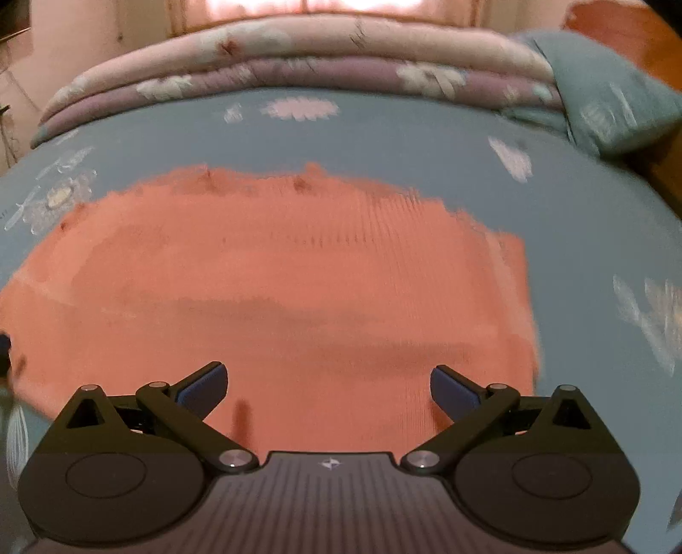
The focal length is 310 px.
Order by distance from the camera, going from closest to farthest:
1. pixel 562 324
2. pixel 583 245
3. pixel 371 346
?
pixel 371 346 → pixel 562 324 → pixel 583 245

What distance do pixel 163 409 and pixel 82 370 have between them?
0.170m

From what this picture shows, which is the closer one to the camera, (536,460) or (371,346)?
(536,460)

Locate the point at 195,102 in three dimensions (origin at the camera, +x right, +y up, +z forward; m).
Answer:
(-0.337, 0.477, 0.638)

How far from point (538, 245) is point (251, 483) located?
334mm

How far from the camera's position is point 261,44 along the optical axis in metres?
0.583

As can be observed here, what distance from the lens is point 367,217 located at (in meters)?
0.265

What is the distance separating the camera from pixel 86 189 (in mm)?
373

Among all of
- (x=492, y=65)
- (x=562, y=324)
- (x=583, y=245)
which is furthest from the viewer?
(x=492, y=65)

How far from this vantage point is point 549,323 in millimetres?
213

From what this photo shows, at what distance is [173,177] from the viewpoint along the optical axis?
337 mm

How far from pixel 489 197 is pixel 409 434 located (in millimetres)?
296

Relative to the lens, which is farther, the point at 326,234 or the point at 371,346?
the point at 326,234

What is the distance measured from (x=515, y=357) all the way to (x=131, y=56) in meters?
1.128

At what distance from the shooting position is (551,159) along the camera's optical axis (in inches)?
17.30

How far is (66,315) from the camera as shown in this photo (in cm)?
19.7

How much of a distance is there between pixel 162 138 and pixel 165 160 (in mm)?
125

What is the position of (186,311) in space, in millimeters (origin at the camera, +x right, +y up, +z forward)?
(-98, -12, 202)

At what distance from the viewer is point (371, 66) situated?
597 millimetres

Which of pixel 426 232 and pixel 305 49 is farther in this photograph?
pixel 305 49

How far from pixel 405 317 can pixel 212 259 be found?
0.481 ft

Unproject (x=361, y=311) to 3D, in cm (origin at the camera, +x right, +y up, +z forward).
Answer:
(2.0, -1.1, 19.6)

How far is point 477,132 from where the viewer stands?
48.2 centimetres
